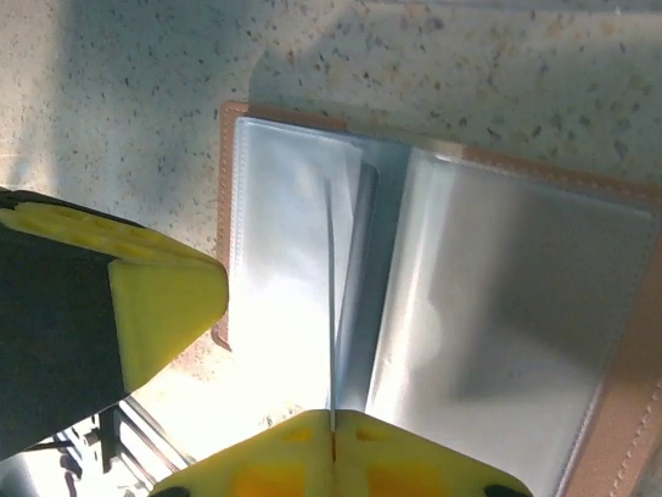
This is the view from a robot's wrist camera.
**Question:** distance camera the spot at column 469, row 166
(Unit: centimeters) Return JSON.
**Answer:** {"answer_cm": 12.1}

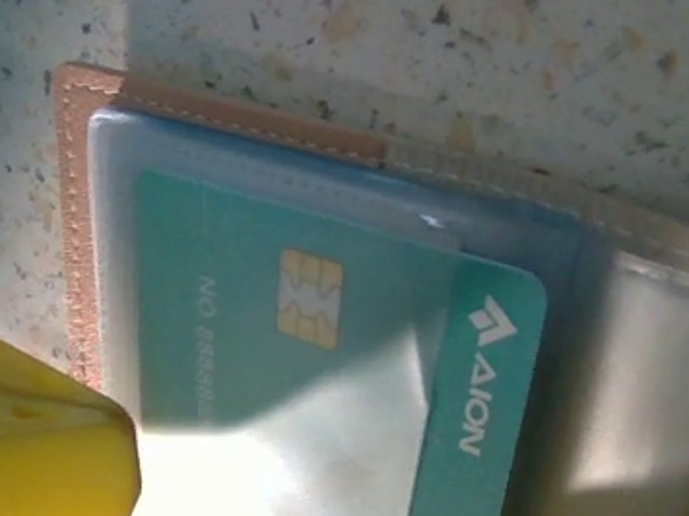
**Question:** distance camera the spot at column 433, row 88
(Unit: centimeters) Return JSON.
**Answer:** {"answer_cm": 8.8}

